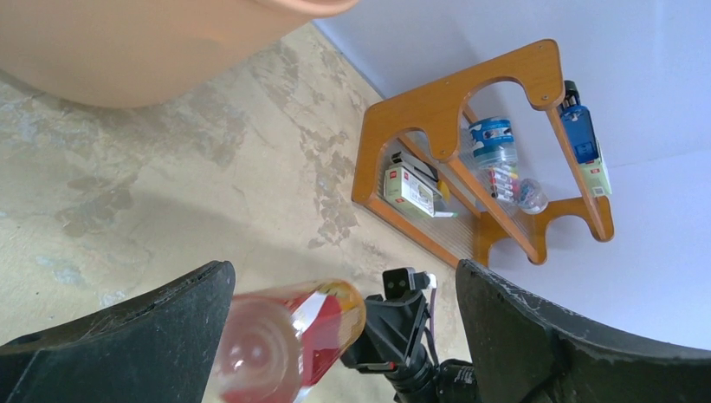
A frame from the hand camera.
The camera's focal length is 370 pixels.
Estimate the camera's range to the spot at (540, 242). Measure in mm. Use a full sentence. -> The z-distance from the camera to the spot at (540, 242) is 836 mm.
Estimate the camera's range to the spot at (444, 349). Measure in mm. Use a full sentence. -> The z-distance from the camera to the spot at (444, 349) is 740 mm.
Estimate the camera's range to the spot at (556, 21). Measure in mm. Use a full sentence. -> The z-distance from the camera to the spot at (556, 21) is 541 mm.
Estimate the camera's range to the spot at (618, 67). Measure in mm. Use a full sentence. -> The z-distance from the camera to the spot at (618, 67) is 596 mm.
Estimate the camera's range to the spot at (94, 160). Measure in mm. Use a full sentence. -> The z-distance from the camera to the spot at (94, 160) is 317 mm.
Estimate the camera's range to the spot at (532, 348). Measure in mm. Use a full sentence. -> The z-distance from the camera to the spot at (532, 348) is 83 mm.
